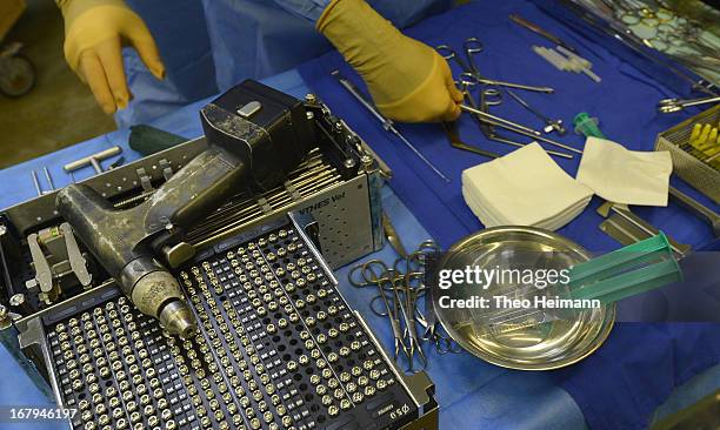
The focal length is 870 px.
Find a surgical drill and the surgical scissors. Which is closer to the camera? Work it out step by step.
Surgical drill: pixel (190, 196), depth: about 70.6 cm
Surgical scissors: pixel (473, 66), depth: about 99.4 cm
Compare the depths: 70.6 < 99.4
Closer to the camera: surgical drill
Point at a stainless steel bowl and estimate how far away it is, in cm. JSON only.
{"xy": [531, 337], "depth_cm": 71.4}
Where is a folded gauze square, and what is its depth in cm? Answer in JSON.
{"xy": [524, 190], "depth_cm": 82.8}
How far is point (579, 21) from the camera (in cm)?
102.9
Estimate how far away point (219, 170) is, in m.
0.724
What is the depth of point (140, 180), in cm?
76.4
